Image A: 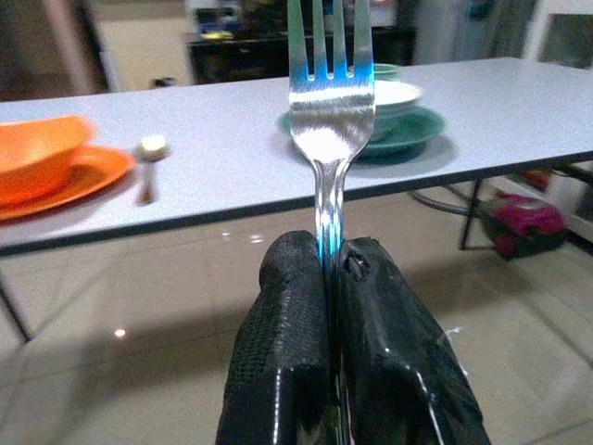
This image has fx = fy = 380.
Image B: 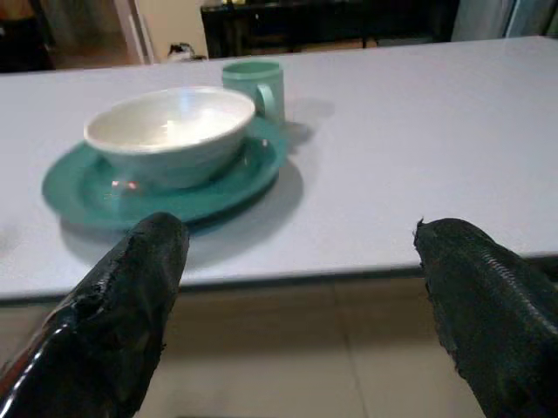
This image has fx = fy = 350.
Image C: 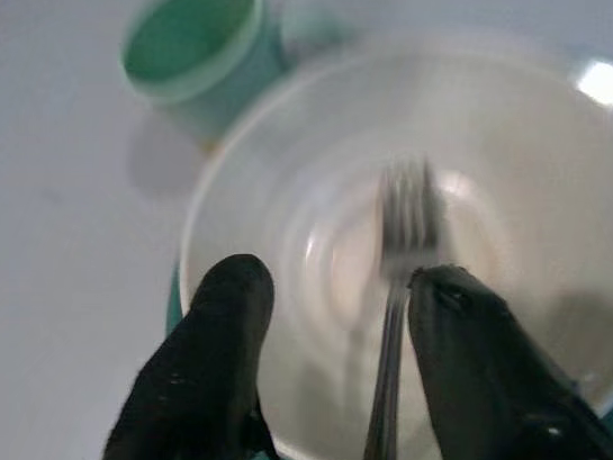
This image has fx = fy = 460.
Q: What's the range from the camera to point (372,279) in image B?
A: 24.1 centimetres
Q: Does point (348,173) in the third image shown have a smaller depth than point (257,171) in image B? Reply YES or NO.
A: YES
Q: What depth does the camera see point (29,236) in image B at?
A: 29.1 centimetres
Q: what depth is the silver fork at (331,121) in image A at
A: 11.7 centimetres
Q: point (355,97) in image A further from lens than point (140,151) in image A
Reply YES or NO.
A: NO
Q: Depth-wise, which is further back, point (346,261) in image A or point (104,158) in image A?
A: point (104,158) in image A
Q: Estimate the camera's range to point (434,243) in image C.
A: 20.8 centimetres
